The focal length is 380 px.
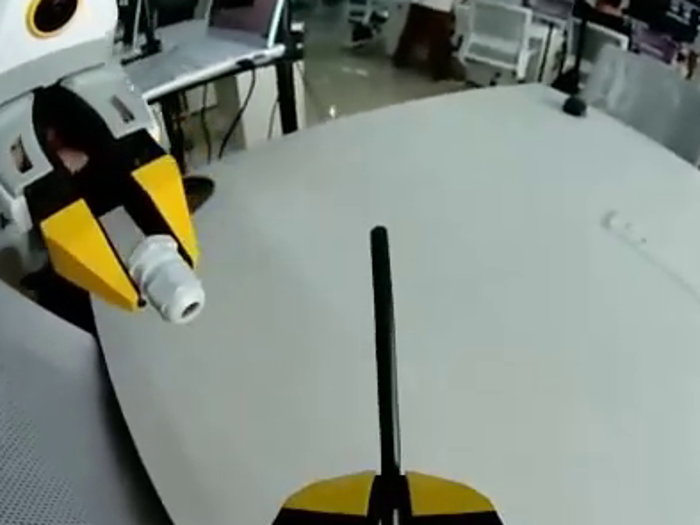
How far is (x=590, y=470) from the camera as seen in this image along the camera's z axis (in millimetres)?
204

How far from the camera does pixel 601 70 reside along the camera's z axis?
84.4 centimetres

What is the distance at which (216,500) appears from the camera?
203mm

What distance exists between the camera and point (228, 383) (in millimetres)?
271

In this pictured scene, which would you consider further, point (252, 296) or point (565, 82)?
point (565, 82)

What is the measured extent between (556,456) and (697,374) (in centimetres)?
21.0

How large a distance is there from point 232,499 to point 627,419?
31.3cm

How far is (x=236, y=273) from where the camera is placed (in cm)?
35.8

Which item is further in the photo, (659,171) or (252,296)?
(659,171)

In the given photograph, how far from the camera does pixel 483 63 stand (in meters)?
2.318

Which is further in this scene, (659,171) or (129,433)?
(659,171)

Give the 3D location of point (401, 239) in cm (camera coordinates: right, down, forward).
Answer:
(5.4, -2.5, 39.3)

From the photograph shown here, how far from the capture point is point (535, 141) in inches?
23.78

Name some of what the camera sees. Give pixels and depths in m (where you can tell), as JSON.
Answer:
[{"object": "gland", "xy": [168, 282], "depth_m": 0.116}, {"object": "cable", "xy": [380, 356]}]

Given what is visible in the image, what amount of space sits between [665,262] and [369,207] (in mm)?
403

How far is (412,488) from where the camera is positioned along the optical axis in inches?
3.44

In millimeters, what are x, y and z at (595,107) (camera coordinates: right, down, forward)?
(720, -484, 886)

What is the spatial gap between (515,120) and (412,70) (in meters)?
3.151
